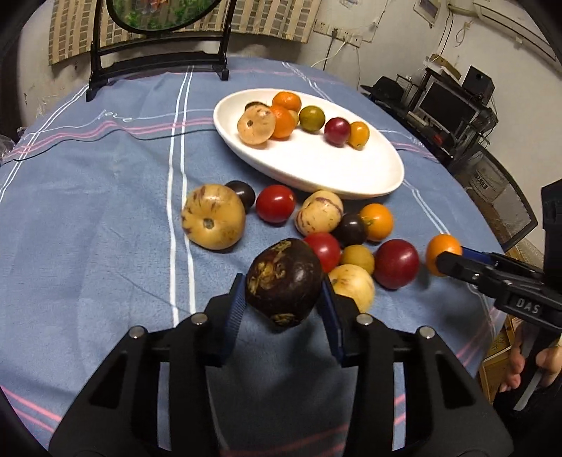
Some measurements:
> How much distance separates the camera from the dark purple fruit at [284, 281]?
Approximately 10.1 cm.
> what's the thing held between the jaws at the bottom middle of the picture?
a dark, shiny round fruit
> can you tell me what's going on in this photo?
a black gripper is holding a dark round fruit over a table with a blue striped cloth, where more colorful round fruits sit on and around a white oval plate, and a second gripper on the right holds an orange one.
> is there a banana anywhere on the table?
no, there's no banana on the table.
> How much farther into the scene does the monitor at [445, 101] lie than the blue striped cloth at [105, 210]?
Approximately 83.0 cm.
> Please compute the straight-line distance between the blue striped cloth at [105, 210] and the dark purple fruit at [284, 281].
Approximately 16.5 cm.
